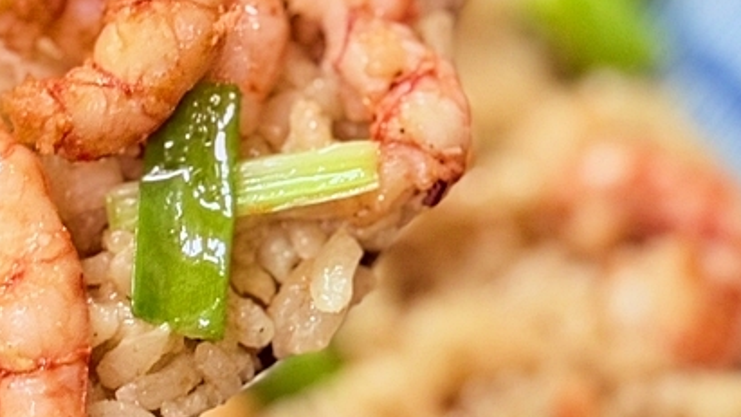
need width of the green leafy vegetable near (188, 215)
(in centimetres) Number only.
Answer: 0.8
Could you tell me how long the green leafy vegetable near (188, 215) is in the real world? (in centimetres) Number only.
Answer: 2.0
